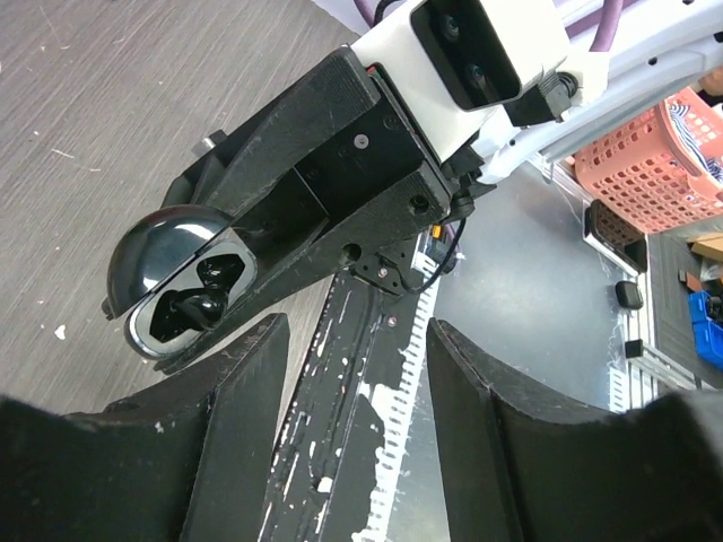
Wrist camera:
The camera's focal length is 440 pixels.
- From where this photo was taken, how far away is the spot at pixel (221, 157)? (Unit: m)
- 0.184 m.
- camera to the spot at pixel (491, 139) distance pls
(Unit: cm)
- 29.7 cm.
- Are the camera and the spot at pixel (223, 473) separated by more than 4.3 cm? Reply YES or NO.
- YES.
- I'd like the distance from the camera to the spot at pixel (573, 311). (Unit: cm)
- 66.7 cm.
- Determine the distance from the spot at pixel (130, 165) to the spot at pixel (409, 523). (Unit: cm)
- 42.4 cm.
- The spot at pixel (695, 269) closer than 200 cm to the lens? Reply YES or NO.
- YES.
